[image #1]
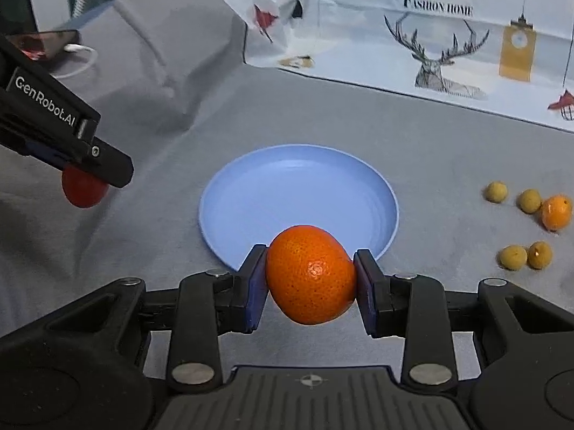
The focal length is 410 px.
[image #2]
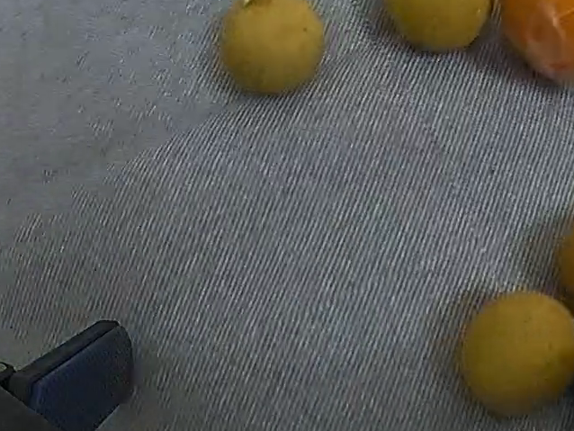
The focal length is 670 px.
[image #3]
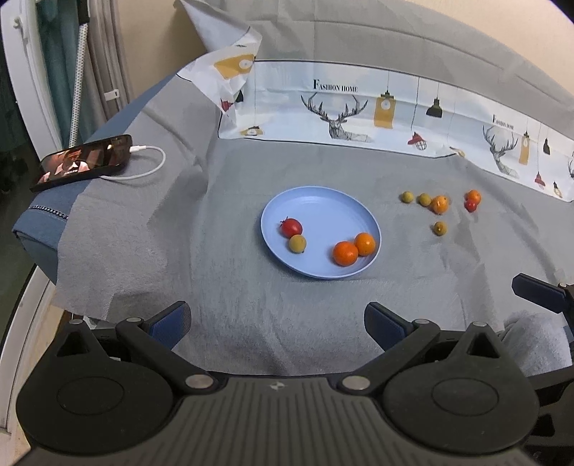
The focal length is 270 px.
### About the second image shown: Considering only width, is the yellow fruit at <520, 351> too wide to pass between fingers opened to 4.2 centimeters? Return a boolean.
false

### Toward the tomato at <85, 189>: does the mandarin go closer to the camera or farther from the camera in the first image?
farther

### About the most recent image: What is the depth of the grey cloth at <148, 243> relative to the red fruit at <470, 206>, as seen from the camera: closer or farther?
closer

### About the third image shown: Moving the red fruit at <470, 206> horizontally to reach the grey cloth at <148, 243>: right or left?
left

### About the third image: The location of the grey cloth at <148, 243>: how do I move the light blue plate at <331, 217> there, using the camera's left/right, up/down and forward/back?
left: 22.4 centimeters, down: 4.1 centimeters, back: 20.0 centimeters

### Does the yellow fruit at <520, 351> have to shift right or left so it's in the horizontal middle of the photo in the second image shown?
left

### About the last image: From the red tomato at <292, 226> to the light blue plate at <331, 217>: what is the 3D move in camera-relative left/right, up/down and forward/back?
right: 7.1 centimeters, up: 1.9 centimeters, forward: 4.4 centimeters

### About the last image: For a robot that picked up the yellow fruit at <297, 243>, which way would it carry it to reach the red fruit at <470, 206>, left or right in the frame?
right

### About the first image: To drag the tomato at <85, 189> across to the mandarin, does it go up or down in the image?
down

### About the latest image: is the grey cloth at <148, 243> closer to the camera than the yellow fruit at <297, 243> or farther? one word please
closer

